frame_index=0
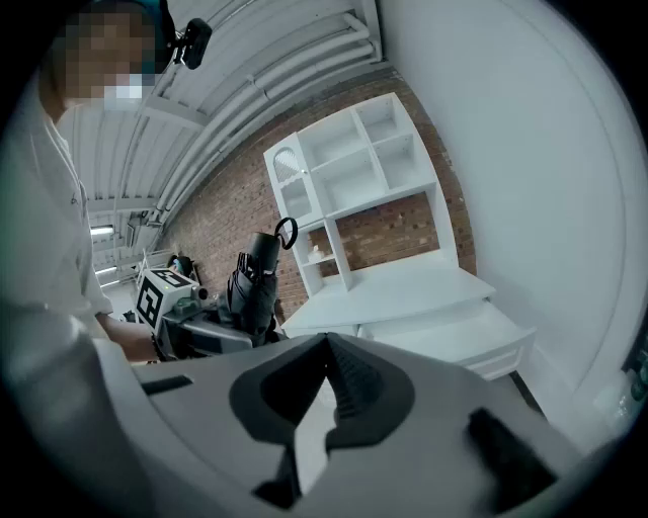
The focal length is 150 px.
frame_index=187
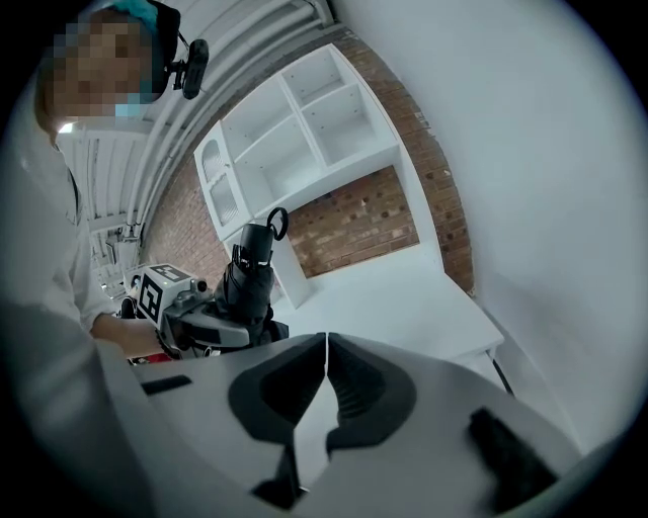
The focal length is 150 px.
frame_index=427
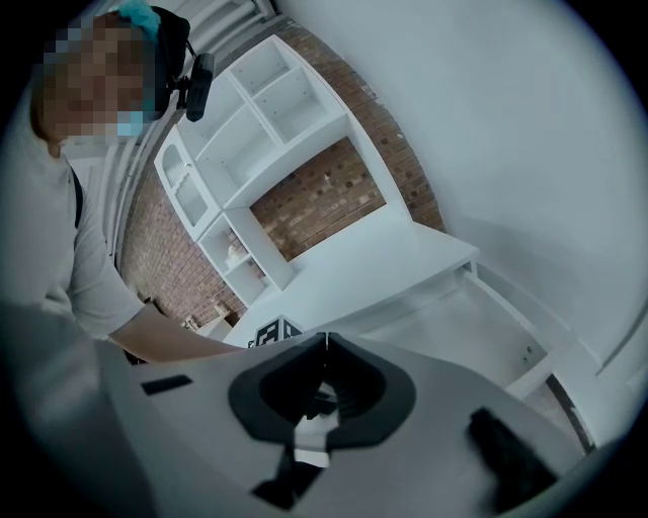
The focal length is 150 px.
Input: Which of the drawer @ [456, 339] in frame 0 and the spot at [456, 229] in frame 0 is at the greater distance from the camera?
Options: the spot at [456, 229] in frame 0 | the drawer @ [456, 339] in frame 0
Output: the spot at [456, 229] in frame 0
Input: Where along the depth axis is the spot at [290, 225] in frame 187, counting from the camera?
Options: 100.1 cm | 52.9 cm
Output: 100.1 cm
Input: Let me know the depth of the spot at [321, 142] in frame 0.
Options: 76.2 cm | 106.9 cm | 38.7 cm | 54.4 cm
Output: 106.9 cm
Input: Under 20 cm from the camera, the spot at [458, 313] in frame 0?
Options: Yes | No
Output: No
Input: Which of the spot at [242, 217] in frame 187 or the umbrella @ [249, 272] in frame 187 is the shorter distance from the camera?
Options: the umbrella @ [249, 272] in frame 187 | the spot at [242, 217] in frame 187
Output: the umbrella @ [249, 272] in frame 187
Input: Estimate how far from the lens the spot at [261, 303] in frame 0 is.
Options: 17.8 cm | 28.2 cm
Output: 17.8 cm
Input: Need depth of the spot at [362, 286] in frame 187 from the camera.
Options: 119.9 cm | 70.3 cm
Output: 70.3 cm
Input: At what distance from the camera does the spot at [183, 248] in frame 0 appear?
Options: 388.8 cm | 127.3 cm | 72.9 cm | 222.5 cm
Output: 222.5 cm
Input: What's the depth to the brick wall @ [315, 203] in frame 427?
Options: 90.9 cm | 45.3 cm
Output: 90.9 cm
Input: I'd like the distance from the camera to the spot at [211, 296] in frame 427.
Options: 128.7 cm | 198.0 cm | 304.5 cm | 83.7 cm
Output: 128.7 cm
